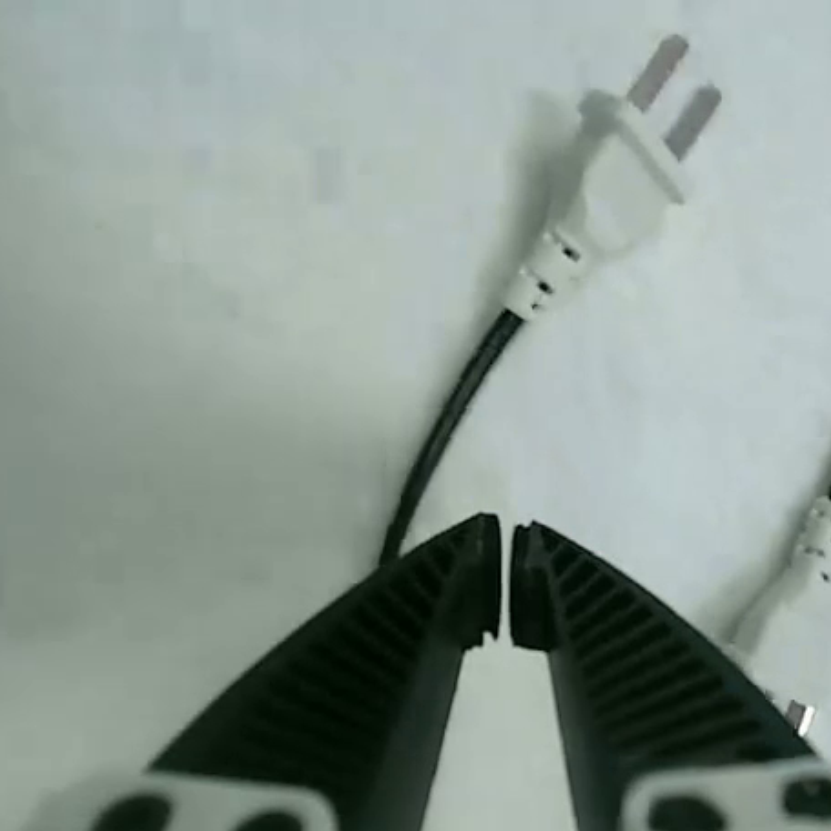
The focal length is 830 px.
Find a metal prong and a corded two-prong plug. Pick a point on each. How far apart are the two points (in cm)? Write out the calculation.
Metal prong: at (671, 50), depth ≈ 15.8 cm
Corded two-prong plug: at (618, 181), depth ≈ 14.8 cm
Difference across the image ≈ 3.0 cm
Depth difference = 15.8 - 14.8 = 1.0 cm
Straight-line distance = sqrt(difference across the image^2 + depth difference^2) = sqrt(3.0^2 + 1.0^2) = 3.2 cm
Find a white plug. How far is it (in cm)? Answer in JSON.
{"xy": [784, 642], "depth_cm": 16.0}
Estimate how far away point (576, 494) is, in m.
0.162
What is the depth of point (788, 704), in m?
0.161
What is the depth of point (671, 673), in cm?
9.4
